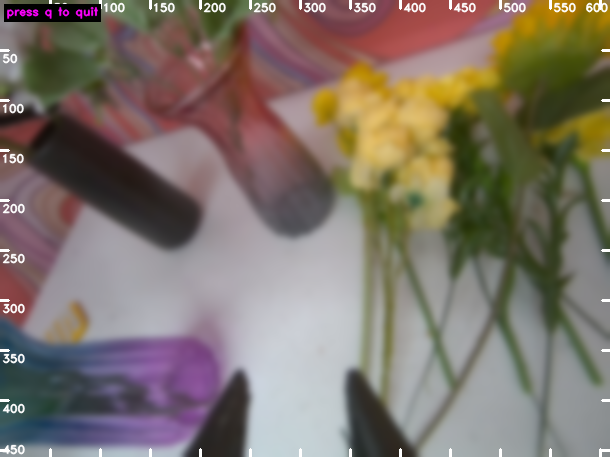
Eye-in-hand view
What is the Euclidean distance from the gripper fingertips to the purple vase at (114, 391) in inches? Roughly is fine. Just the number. 9
